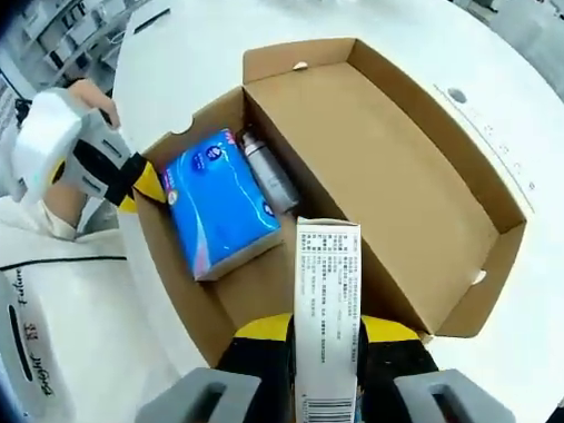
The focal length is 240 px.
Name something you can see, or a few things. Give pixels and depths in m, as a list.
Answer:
- small white carton (326, 330): 0.089 m
- grey bottle (269, 176): 0.253 m
- lid (411, 151): 0.205 m
- blue soft pack (216, 203): 0.221 m

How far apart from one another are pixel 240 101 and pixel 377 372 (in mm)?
261

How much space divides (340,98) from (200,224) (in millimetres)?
194

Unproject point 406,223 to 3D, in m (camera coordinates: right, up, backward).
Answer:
(0.100, -0.010, -0.171)

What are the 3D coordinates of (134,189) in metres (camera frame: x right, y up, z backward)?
(-0.155, 0.022, -0.208)

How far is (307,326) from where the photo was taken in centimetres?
9.0

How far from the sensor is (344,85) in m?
0.238

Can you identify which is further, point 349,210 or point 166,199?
point 166,199

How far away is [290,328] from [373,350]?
37mm

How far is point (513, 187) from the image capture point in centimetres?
23.2

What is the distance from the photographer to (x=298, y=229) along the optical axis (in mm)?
99

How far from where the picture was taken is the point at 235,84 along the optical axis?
1.153 ft

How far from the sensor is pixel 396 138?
0.689ft

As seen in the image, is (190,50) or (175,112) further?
(190,50)

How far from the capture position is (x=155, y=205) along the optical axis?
0.235 metres

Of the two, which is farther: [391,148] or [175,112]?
[175,112]

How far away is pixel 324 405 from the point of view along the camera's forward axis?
0.080 m
